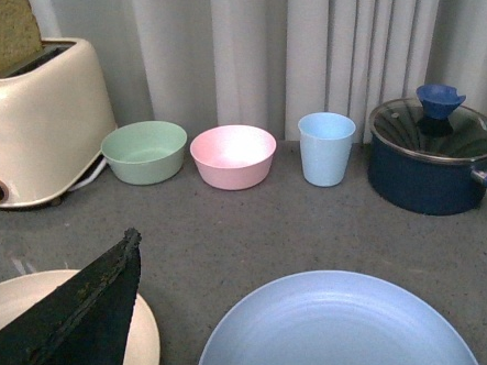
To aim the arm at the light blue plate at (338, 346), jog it 3.9 cm to the right and 26.6 cm down.
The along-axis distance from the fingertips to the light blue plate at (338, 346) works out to 16.8 cm.
